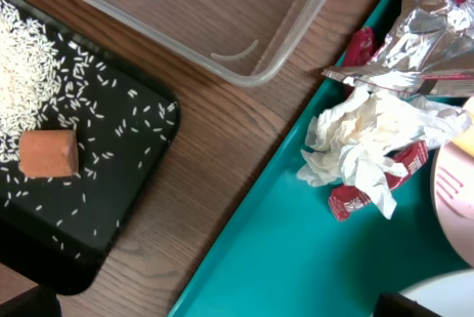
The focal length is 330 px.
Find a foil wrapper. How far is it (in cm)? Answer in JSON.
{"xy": [442, 41], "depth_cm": 22.2}
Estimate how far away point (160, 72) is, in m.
0.271
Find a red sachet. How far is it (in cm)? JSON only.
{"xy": [350, 200], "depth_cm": 25.9}
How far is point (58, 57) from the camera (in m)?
0.268
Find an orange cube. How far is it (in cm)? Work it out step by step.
Pixel: (48, 152)
Edge pixels: (49, 130), (49, 177)
Size in the image = 177 − 130 = 47 px
Actual size ≈ 3.7 cm
Depth = focal length × actual size ÷ size in the image = 330 × 3.7 ÷ 47 = 26.0 cm
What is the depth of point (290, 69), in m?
0.265
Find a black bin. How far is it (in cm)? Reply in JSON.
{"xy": [129, 154], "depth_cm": 28.0}
